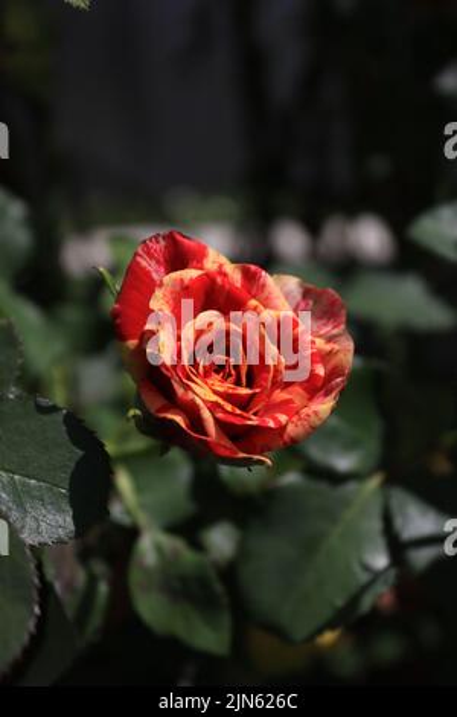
Query: Find the true width of the red and yellow rose near <229, 388>. (in inches)
Result: about 3 inches
Query: Grasp planning: width of the green leaf near <311, 554> in inches?
Result: about 2 inches
Query: what is distance of the rose petal near <314, 304> to the camera
(in inches)
Result: about 22 inches
Query: The green leaf near <311, 554> is how far from the camera in inches?
Result: about 25 inches
